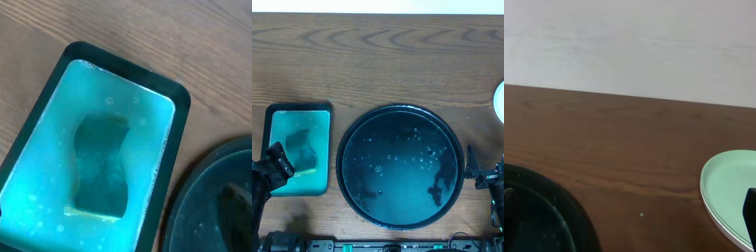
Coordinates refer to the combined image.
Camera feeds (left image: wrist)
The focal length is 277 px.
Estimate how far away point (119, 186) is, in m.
0.326
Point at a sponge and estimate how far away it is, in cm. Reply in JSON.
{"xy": [100, 165], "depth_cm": 33.0}
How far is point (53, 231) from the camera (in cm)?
31.5
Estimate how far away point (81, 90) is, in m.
0.390
